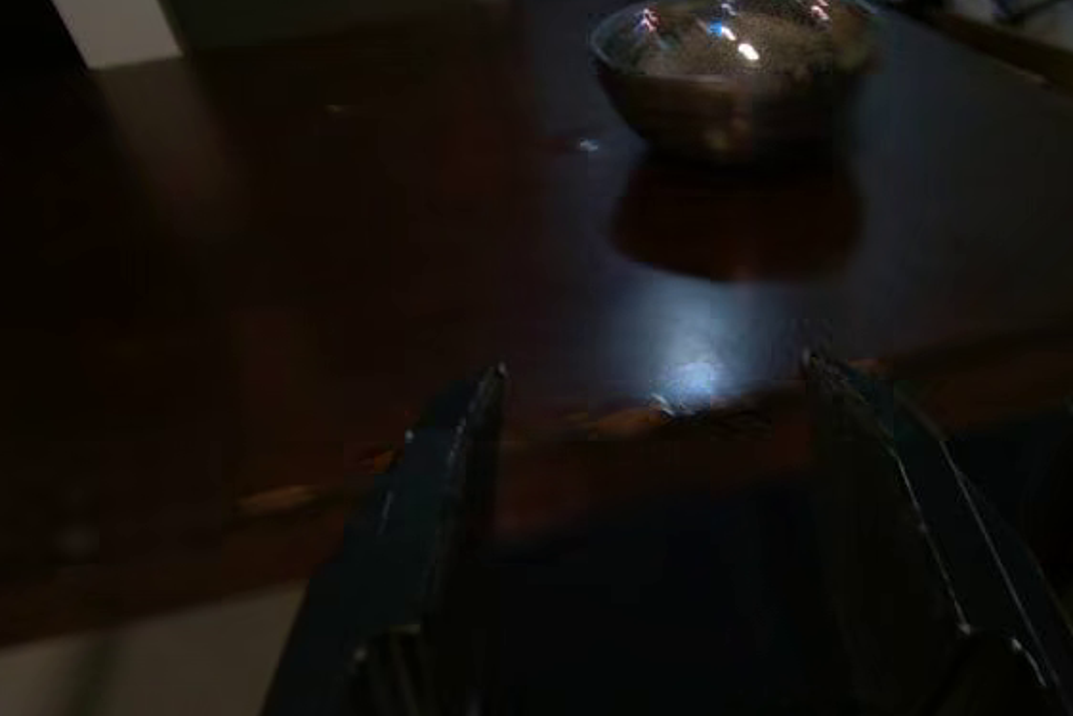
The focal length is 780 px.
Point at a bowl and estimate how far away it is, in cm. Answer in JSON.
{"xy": [734, 62], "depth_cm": 46.0}
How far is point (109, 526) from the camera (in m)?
0.260
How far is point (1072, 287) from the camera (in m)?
0.294
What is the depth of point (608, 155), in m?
0.435
